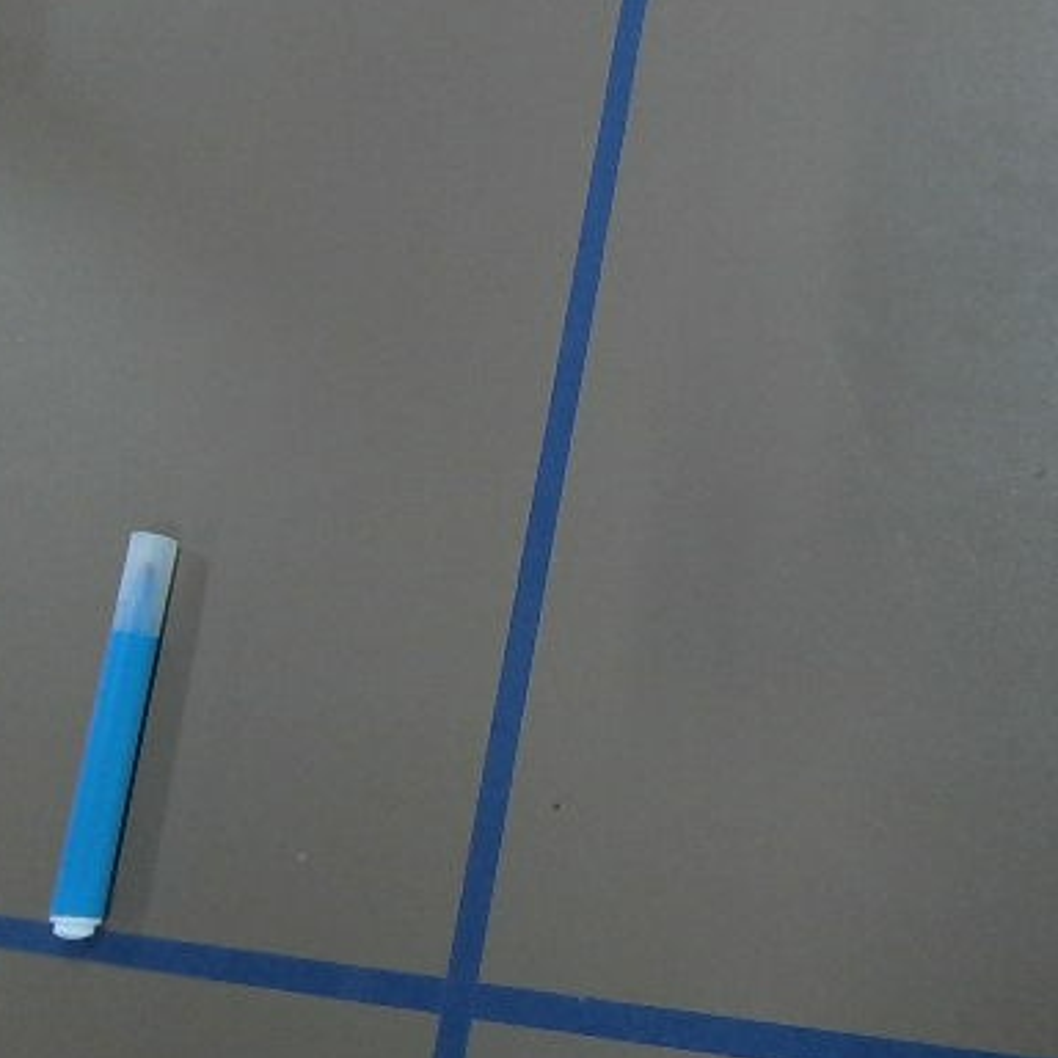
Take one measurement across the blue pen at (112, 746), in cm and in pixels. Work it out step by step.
Real size ≈ 13.2 cm
Opposite edges: (73, 937), (156, 535)
Apparent size = √((156 - 73)² + (937 - 535)²) = 410 px
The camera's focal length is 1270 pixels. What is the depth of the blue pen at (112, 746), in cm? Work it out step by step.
Distance = focal length · real size / apparent size = 1270 · 13.2 / 410 = 40.9 cm
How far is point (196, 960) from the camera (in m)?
0.396
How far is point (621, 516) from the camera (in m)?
0.407
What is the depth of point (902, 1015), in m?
0.338
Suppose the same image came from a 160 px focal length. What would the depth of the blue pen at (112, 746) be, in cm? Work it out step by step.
Distance = focal length · real size / apparent size = 160 · 13.2 / 410 = 5.2 cm
